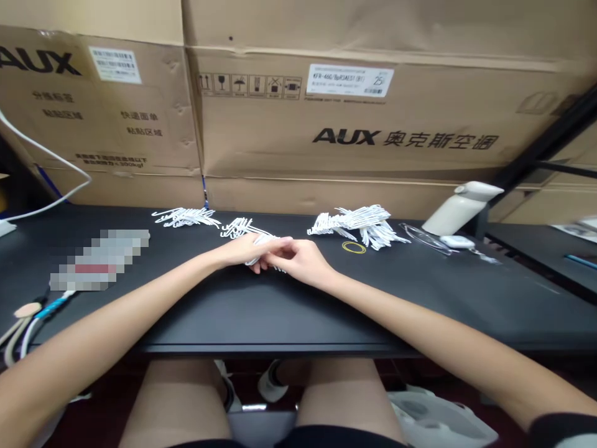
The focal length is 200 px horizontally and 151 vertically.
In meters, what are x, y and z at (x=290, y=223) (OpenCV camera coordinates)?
(-0.028, -0.002, 0.620)

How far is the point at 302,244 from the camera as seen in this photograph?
290 millimetres

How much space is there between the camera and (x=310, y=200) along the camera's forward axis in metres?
0.560

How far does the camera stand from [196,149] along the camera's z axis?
1.283 feet

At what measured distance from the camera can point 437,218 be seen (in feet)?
1.891

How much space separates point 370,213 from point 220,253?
0.353 m

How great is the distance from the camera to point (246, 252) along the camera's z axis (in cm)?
27.2

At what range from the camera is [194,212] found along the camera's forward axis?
43.4 cm

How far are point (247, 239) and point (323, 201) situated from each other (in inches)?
12.35

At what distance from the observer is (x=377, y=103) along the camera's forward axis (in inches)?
15.19

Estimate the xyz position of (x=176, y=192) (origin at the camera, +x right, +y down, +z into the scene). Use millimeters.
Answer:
(-308, -106, 453)

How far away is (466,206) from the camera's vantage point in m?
0.530

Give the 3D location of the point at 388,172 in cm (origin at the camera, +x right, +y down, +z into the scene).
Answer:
(20.7, -16.0, 50.5)

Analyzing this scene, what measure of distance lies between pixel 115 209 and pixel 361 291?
62.1 centimetres

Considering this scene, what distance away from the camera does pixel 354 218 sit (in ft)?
1.484
